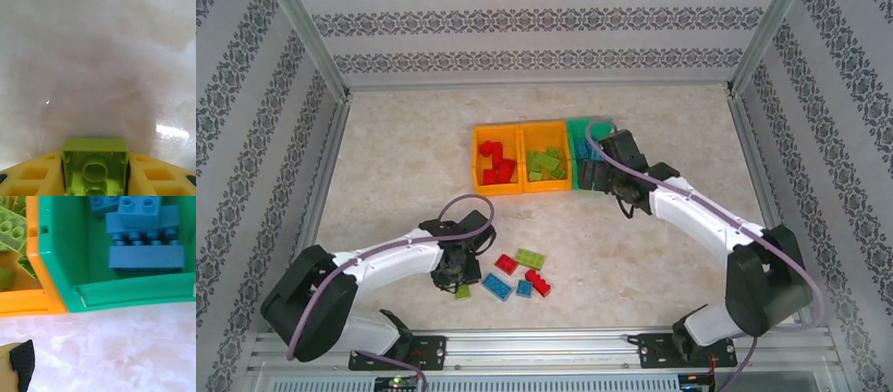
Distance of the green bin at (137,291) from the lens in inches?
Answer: 7.0
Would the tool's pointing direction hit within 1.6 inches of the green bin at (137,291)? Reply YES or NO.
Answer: YES.
